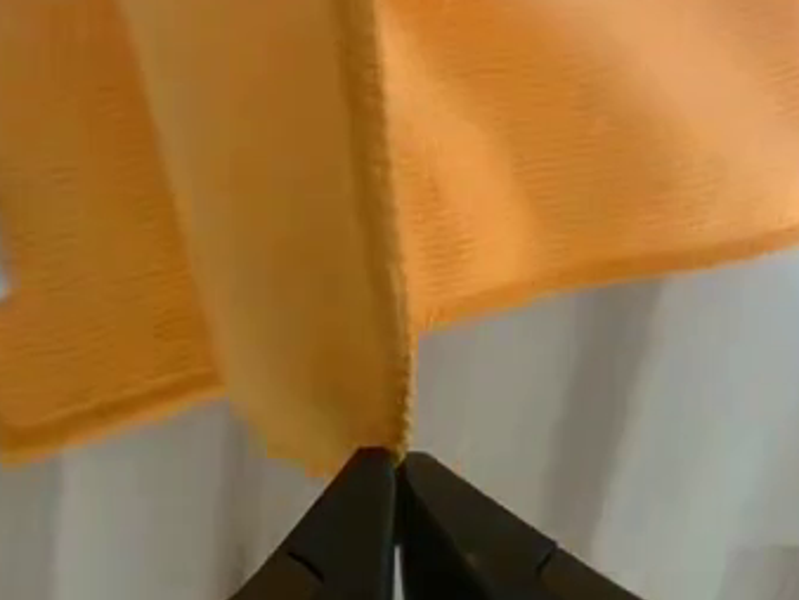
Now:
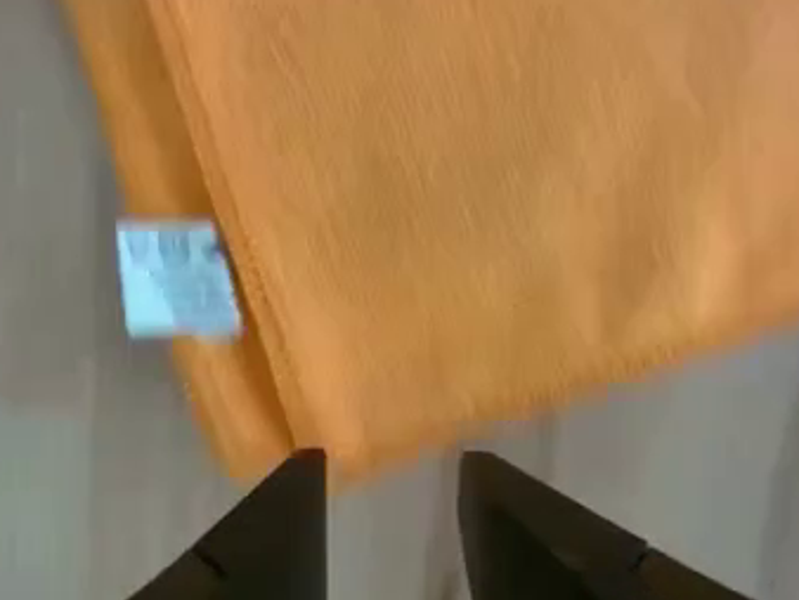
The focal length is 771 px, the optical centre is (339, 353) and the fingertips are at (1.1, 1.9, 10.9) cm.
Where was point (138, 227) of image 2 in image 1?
out of view
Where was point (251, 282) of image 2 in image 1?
[19, 239]
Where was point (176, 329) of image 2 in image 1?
out of view
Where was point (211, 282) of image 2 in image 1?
out of view
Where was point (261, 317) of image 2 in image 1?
[31, 279]
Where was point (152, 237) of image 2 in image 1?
out of view
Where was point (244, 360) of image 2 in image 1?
[10, 326]
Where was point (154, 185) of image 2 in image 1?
out of view
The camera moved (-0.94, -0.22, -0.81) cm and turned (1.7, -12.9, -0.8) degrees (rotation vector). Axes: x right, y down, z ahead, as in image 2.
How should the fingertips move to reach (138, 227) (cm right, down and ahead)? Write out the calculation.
In image 1: out of view, so can't triangulate
Estimated depth ≈ 14.6 cm
Right of the camera = (x - centre x) · depth / focal length = (138 - 339) · 14.6 / 771 = -3.8 cm
Down from the camera = (y - centre y) · depth / focal length = (227 - 353) · 14.6 / 771 = -2.4 cm
Offset = (right, down, depth) - fingertips = (-3.8, -2.4, 14.6) - (1.1, 1.9, 10.9) = (-4.9, -4.3, 3.7) cm
Would closing now pinch that exact spot? no
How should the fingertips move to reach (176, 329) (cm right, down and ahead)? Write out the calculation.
In image 1: out of view, so can't triangulate
Estimated depth ≈ 15.0 cm
Right of the camera = (x - centre x) · depth / focal length = (176 - 339) · 15.0 / 771 = -3.2 cm
Down from the camera = (y - centre y) · depth / focal length = (329 - 353) · 15.0 / 771 = -0.5 cm
Offset = (right, down, depth) - fingertips = (-3.2, -0.5, 15.0) - (1.1, 1.9, 10.9) = (-4.3, -2.4, 4.1) cm
Would closing now pinch that exact spot? no
